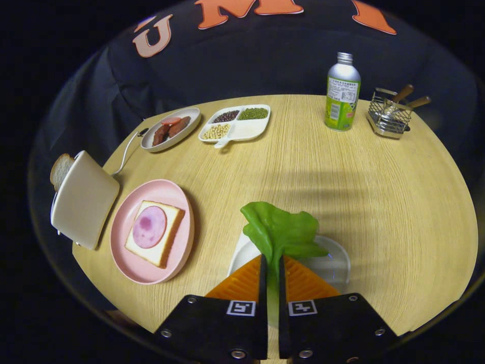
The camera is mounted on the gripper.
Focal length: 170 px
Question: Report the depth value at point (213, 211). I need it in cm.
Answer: 25cm.

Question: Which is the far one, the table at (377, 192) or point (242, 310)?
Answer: The table at (377, 192).

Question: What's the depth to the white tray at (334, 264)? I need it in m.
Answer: 0.15m.

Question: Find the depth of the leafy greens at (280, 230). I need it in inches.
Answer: 6in.

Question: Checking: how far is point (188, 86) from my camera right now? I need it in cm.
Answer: 65cm.

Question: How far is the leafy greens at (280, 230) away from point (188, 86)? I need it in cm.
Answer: 83cm.

